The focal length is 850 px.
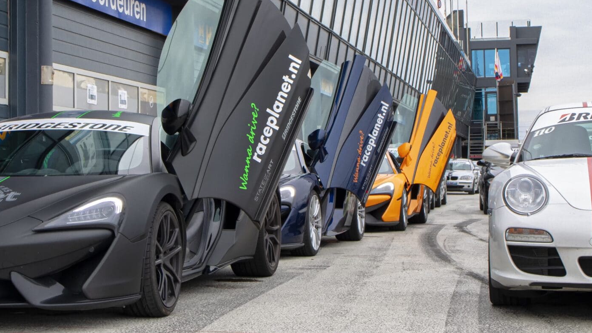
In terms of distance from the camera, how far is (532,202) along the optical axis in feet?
16.8

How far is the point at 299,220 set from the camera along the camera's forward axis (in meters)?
9.01

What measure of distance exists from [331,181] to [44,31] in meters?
3.97

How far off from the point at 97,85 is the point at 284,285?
21.7 ft

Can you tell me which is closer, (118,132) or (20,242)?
(20,242)

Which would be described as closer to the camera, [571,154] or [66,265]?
[66,265]

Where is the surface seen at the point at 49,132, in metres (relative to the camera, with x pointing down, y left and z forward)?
(-0.23, 1.64, 5.65)

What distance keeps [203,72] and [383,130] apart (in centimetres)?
619

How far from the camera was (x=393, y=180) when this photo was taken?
44.5 ft

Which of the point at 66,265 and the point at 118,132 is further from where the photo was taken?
the point at 118,132

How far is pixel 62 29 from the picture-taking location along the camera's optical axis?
11.3 m

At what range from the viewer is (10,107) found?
34.3 feet

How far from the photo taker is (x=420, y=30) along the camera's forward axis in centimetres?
4196

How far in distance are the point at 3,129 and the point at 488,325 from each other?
3.40 meters

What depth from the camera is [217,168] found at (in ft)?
20.0

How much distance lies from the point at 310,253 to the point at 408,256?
41.7 inches

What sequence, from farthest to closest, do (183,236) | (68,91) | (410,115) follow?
(410,115), (68,91), (183,236)

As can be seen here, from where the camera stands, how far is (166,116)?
570 centimetres

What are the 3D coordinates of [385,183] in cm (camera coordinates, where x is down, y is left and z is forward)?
(26, -140, 1346)

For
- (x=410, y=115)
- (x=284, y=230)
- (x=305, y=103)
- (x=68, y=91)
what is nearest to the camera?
(x=305, y=103)

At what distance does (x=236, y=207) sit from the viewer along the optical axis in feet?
21.7

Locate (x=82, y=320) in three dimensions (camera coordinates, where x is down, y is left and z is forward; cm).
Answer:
(90, 126, 507)

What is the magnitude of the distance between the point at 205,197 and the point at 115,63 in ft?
24.5
